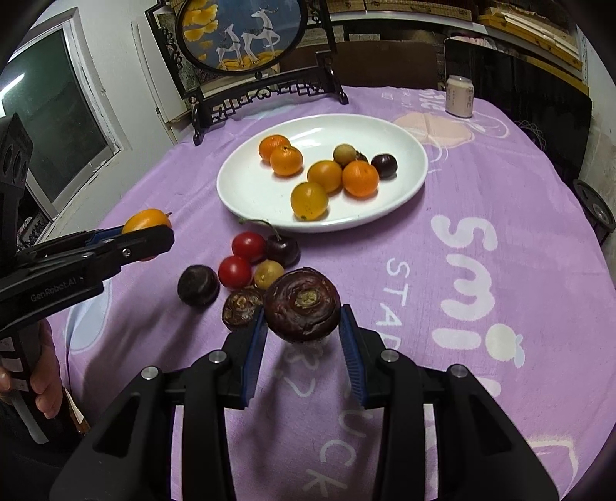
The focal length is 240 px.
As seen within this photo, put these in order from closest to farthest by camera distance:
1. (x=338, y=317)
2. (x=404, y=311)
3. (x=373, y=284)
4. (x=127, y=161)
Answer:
(x=338, y=317) → (x=404, y=311) → (x=373, y=284) → (x=127, y=161)

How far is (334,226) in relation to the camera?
187 millimetres

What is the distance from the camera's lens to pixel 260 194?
0.274 meters

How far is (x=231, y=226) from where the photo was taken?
263mm

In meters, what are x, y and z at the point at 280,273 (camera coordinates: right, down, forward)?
(-0.019, 0.017, 0.188)

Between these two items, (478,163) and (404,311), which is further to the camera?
(478,163)

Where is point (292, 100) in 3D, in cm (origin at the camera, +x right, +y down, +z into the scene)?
(-3.2, -39.9, 53.2)

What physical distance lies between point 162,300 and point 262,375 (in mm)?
136

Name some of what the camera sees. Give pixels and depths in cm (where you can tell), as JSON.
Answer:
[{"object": "dark brown water chestnut", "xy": [302, 309]}, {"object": "pale can", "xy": [459, 96], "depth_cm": 33.2}, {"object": "dark plum", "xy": [198, 285], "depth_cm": 19.1}, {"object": "dark cherry", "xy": [283, 249], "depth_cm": 19.8}, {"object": "plate", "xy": [250, 192], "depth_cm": 28.0}, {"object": "yellow fruit", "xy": [268, 273], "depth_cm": 18.4}]

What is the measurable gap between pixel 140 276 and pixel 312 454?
25.9cm

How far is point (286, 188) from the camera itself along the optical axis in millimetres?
274

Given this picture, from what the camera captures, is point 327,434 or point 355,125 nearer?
point 327,434

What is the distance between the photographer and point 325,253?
212mm

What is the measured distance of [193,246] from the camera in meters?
0.252

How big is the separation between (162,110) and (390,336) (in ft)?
5.377

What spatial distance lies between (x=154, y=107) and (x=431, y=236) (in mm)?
1587

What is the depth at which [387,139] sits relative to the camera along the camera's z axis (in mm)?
291

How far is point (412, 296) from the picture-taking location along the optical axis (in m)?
0.168
